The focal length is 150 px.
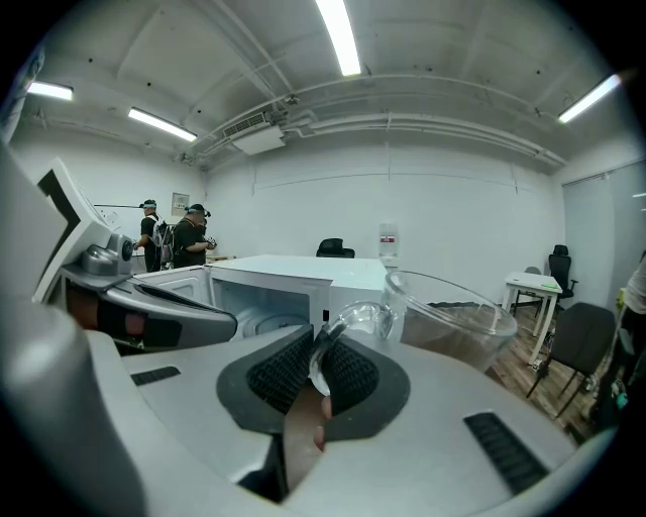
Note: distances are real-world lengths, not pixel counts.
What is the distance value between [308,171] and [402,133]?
1769 millimetres

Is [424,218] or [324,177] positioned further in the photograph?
[324,177]

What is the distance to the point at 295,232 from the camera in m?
2.689

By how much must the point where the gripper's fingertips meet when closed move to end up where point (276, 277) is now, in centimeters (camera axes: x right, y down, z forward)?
(-7.6, -1.2, 16.7)

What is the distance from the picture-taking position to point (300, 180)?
2598mm

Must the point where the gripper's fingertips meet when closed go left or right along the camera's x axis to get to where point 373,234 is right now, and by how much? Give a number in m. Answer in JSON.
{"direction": "right", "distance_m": 0.828}

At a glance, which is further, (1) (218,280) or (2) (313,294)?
(1) (218,280)

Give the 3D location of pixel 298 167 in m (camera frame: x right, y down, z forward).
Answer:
(-0.418, -1.631, 2.594)

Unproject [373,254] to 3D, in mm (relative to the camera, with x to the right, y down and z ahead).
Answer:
(825, -2, 2306)

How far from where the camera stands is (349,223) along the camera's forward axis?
238.8 cm

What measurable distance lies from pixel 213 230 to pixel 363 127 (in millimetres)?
3893

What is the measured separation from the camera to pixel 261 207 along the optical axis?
9.455 ft

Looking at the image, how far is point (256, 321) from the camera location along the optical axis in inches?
18.21

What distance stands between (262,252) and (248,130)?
224.7 cm

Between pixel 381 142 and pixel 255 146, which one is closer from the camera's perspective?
pixel 381 142

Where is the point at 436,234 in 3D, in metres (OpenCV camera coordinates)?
(1.757, -0.309, 1.995)

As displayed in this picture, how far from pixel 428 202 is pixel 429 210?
128mm

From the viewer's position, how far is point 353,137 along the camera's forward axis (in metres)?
2.256

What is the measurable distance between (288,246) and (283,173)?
4.700 ft

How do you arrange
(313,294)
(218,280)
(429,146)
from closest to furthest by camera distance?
(313,294)
(218,280)
(429,146)

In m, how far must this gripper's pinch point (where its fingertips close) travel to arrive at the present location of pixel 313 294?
0.153

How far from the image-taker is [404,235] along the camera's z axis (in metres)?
2.148

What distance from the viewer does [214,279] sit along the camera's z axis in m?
0.358

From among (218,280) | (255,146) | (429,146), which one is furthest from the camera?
(255,146)

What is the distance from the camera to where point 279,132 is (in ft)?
6.889

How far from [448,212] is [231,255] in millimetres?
4273

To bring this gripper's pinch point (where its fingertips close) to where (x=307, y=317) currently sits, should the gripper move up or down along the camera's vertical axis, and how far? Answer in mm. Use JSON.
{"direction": "down", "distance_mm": 165}
